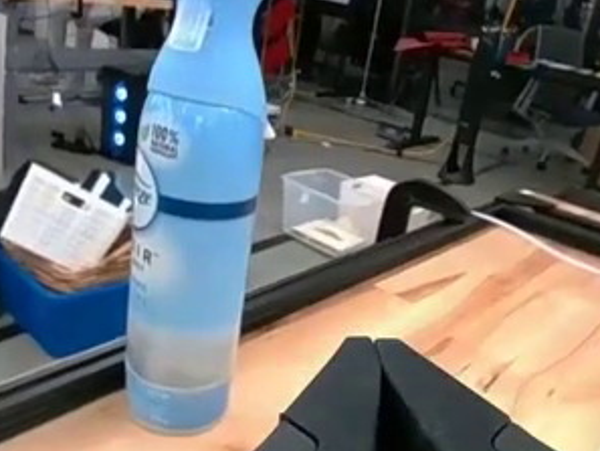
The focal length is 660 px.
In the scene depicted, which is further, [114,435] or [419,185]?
[419,185]

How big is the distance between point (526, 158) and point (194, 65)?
16.753 ft

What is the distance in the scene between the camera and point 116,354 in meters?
0.396

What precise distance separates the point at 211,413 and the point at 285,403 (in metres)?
0.054

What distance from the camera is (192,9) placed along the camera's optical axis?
28.4cm

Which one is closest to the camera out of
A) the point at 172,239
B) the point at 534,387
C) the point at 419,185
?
the point at 172,239

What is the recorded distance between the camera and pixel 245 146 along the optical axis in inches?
12.20

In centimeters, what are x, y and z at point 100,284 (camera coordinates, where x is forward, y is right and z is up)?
(203.1, -61.8, -18.3)

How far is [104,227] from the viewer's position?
2.011 metres

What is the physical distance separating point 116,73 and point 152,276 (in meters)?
3.723

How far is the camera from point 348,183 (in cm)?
332.4

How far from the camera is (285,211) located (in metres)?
3.381

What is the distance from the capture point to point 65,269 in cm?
201.5

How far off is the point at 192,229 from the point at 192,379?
0.288 ft

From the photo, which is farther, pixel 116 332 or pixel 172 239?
pixel 116 332

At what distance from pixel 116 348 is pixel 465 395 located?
0.352 m

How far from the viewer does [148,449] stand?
1.124ft

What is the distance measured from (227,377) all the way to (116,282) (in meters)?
1.788

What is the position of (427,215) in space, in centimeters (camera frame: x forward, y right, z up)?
(76.6, 14.9, 1.1)

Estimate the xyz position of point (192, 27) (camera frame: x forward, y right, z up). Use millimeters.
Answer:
(286, -46, 85)

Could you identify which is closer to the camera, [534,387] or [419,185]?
[534,387]

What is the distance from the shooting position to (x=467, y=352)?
487mm

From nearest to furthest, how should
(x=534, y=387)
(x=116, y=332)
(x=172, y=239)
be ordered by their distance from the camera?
(x=172, y=239) → (x=534, y=387) → (x=116, y=332)
